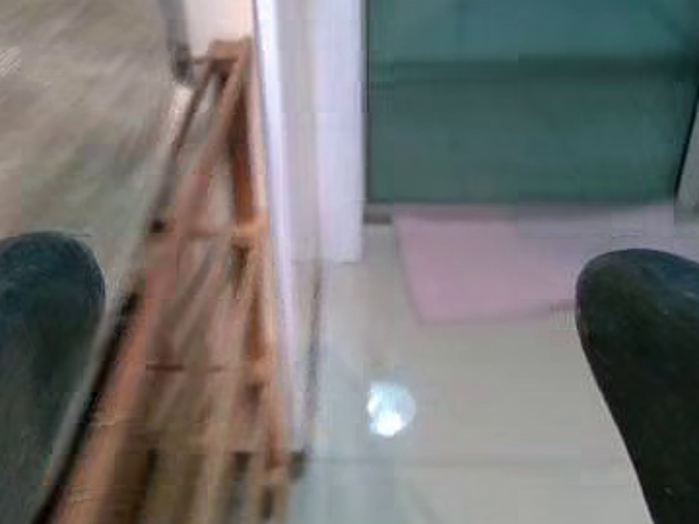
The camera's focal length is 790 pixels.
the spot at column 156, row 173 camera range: 0.51 meters
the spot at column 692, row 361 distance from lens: 0.08 meters
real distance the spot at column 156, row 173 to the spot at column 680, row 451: 0.46 meters
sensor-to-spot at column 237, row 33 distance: 0.70 meters
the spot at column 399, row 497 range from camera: 1.03 meters
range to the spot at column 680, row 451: 0.09 meters
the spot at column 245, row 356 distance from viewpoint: 0.88 meters
